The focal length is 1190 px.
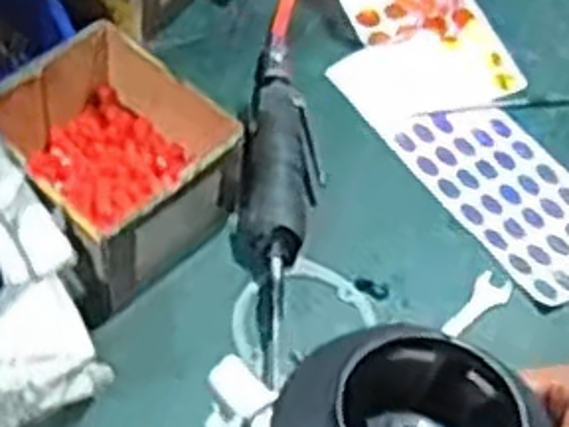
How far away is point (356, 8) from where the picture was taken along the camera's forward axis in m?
1.046

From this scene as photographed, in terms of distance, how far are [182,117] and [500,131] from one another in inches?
10.47

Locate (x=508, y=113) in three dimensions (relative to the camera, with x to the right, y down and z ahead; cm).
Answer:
(17.7, -8.0, 98.4)

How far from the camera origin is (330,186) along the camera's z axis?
35.58 inches

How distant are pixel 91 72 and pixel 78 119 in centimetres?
4.2

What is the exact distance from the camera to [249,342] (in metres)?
0.846

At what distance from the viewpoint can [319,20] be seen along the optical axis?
40.50 inches

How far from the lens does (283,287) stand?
855mm

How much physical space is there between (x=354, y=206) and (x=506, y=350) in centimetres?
14.7

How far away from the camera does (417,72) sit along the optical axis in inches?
39.51

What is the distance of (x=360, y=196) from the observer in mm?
908

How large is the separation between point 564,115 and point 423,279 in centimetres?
20.4

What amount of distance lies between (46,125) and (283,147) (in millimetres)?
182

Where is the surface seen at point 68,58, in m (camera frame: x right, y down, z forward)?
(-0.163, -0.117, 0.887)

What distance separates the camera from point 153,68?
0.855 meters

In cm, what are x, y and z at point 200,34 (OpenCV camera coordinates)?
(-7.1, -15.2, 100.8)

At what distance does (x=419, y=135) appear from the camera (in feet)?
3.164
